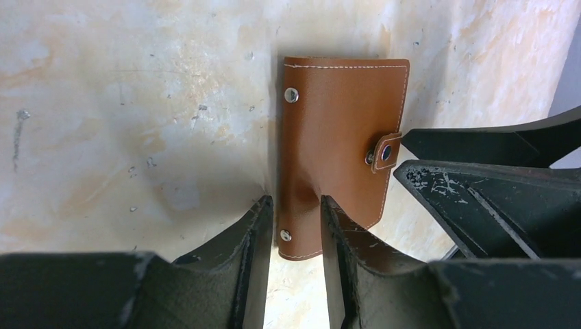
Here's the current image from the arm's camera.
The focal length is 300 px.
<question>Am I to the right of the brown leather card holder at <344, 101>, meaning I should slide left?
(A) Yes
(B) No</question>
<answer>B</answer>
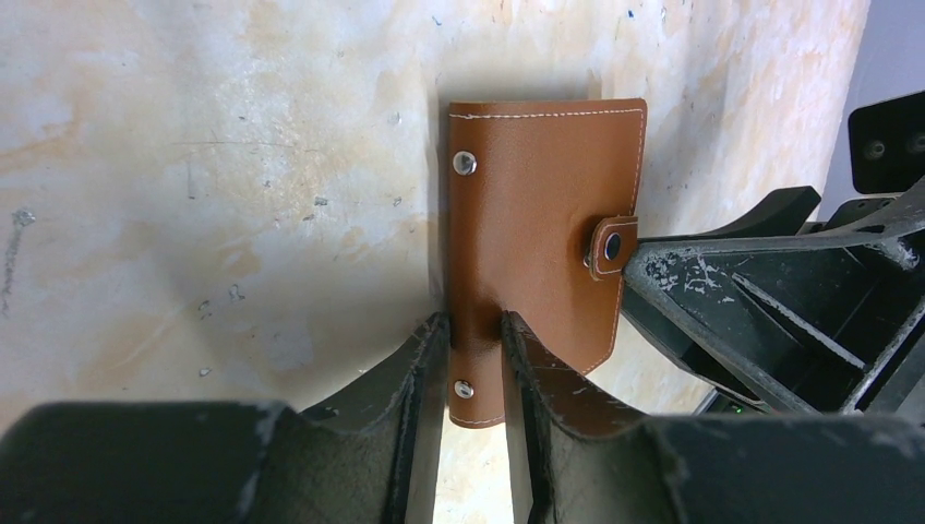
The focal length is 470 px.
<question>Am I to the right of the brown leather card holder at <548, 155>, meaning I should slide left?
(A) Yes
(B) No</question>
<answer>B</answer>
